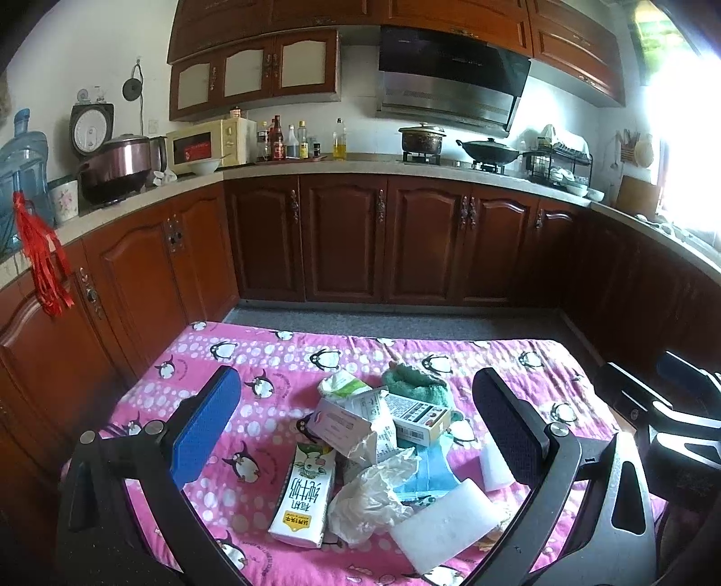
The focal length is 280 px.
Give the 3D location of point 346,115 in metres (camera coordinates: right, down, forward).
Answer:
(-0.065, -1.114, 1.466)

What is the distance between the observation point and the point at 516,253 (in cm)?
129.9

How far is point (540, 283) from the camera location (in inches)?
54.25

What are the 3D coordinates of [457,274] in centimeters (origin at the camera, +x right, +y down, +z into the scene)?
(52.1, -10.8, 137.9)

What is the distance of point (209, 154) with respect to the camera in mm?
1228

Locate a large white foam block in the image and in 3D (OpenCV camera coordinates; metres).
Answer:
(444, 523), at (0.075, 0.194, 0.169)

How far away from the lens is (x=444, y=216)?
4.050 ft

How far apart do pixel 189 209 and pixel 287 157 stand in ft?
2.196

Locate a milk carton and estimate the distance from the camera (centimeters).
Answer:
(304, 493), 22.4 centimeters

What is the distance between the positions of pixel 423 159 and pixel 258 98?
0.986 metres

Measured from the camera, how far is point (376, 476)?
0.748 ft

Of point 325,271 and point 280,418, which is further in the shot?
point 325,271

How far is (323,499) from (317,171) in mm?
1208

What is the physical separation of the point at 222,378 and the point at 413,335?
1324 mm

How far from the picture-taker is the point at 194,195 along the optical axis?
0.954 metres

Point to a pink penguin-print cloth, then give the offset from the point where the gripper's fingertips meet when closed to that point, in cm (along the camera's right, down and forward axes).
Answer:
(270, 356), offset (-15.0, 7.1, 33.0)

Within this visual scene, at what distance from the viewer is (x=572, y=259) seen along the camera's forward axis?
128.3 centimetres

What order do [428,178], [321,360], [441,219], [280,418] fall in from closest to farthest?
[280,418] → [321,360] → [428,178] → [441,219]

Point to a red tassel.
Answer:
[40, 261]

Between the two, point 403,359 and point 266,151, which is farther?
point 266,151

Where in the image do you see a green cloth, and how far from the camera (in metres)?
(417, 387), 0.358 metres

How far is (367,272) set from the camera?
139.2 cm

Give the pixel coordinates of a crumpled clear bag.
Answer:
(371, 500)
